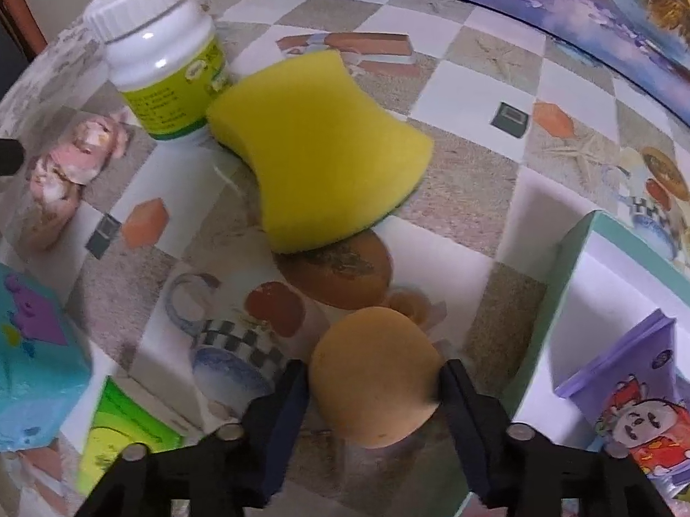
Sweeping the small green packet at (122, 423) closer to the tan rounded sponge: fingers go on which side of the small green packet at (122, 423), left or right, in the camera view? left
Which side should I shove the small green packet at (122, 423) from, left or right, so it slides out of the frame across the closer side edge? right
